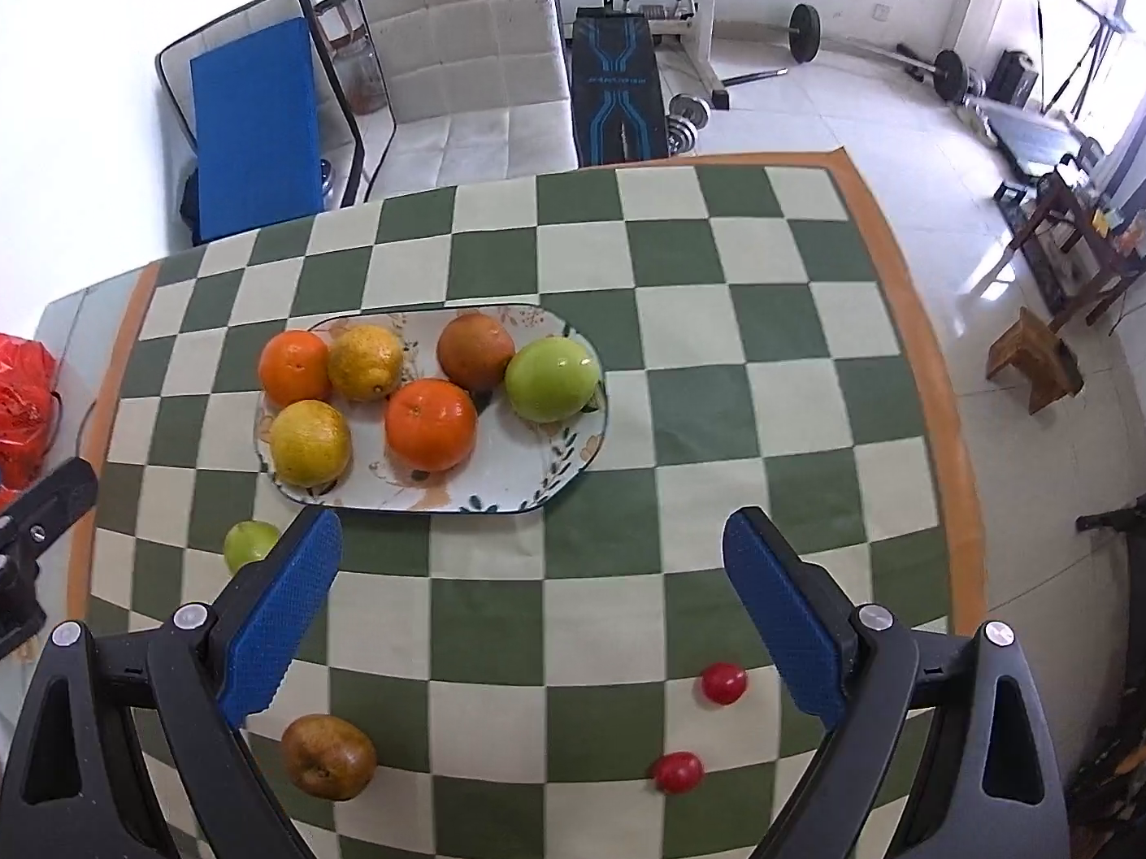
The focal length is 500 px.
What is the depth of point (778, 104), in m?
1.536
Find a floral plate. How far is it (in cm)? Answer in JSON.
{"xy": [518, 463], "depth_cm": 34.0}
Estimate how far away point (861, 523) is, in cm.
29.5
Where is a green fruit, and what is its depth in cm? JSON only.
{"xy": [554, 375], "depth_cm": 31.7}
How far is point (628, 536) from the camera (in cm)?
31.9
